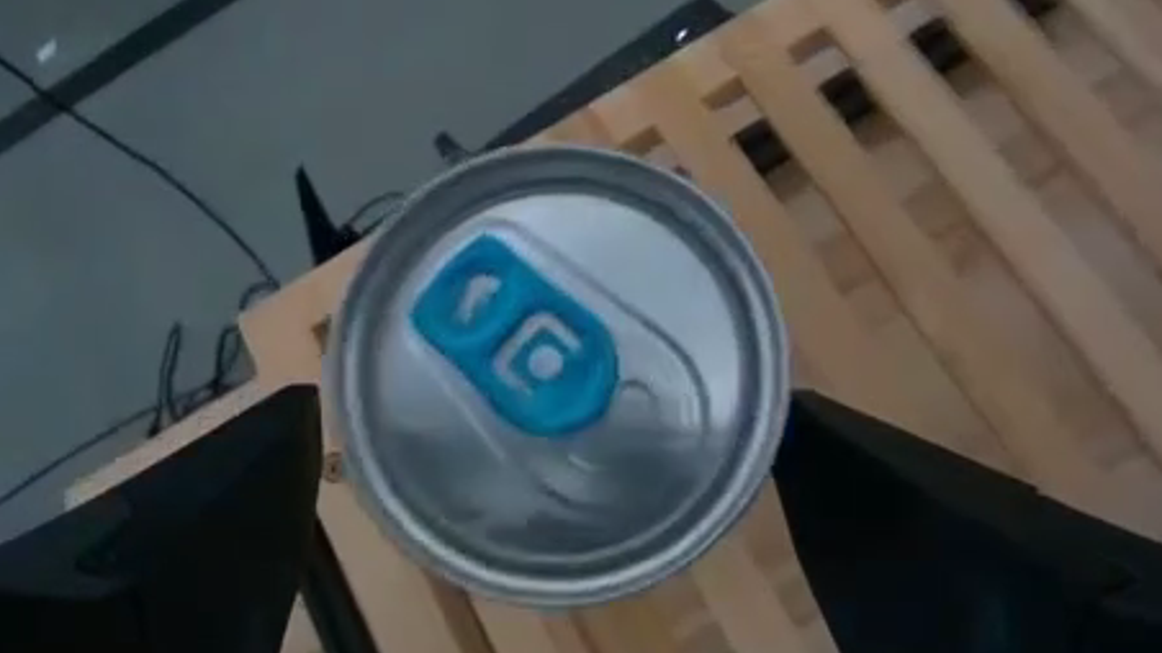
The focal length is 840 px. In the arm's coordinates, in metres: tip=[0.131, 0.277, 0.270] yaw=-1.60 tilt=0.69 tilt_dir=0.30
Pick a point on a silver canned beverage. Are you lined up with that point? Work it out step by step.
Silver canned beverage: pixel (559, 376)
Spot straight below the gripper: (568, 435)
Error right in the image ≈ 0.003 m
Error up in the image ≈ 0.003 m
Image right, in the arm's axes = (cos(yaw), sin(yaw)) = (cos(-1.60), sin(-1.60)) = (-0.029, -1.000)
Image up, in the arm's axes = (-sin(yaw), cos(yaw)) = (1.000, -0.029)
Move = error right * image right + error up * image up = 0.003 * (-0.029, -1.000) + 0.003 * (1.000, -0.029) = (0.003, -0.003) m
Goal = tip + move = (0.131, 0.277) + (0.003, -0.003) = (0.134, 0.274) m
Distance to move = sqrt(0.003^2 + (-0.003)^2) = 0.004 m
Lined up (within 0.02 m)? 0.004 < 0.02, so yes
